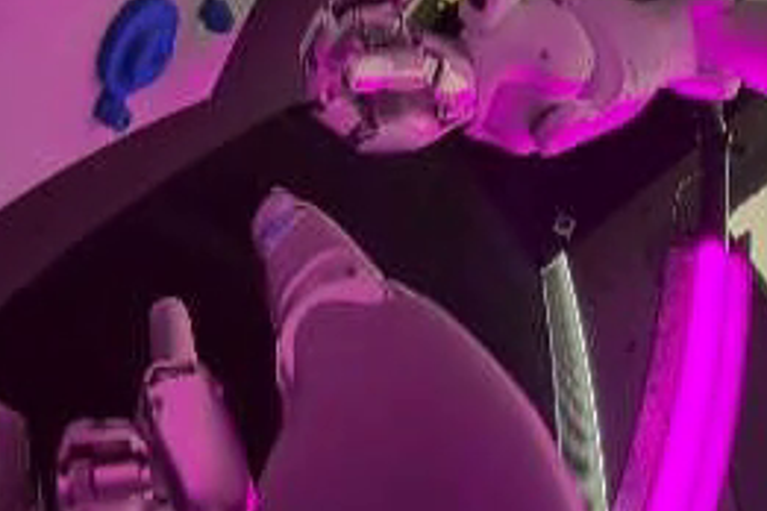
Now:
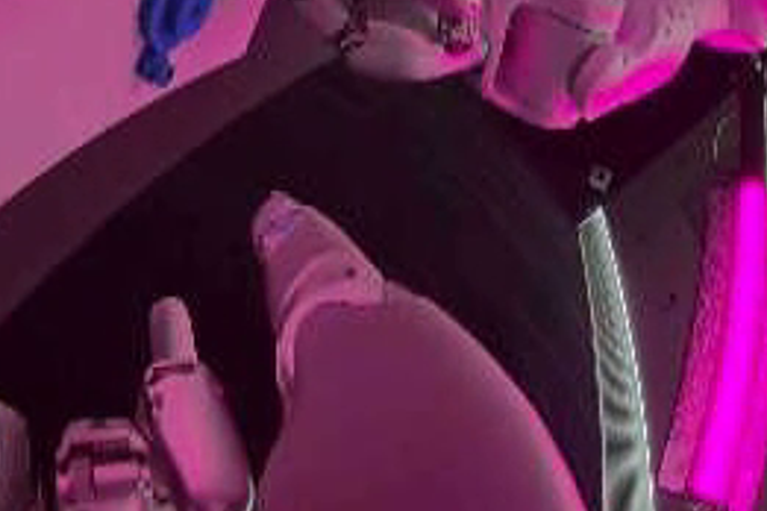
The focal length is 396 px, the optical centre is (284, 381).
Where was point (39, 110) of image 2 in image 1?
out of view
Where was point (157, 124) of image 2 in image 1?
[116, 164]
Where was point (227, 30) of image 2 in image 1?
[189, 77]
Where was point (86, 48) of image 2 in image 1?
[42, 94]
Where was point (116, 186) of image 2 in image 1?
[73, 223]
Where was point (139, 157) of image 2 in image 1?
[97, 195]
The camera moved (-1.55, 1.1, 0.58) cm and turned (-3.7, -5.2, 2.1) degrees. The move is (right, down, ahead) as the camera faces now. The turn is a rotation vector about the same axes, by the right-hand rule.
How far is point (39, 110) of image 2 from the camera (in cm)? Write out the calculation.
Same point in image 1: out of view, so can't triangulate
Depth by eye ≈ 17.1 cm
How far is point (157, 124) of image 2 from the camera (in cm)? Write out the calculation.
Same point in image 1: (116, 164)
Lens distortion: too large to triangulate
Depth by eye ≈ 31.5 cm
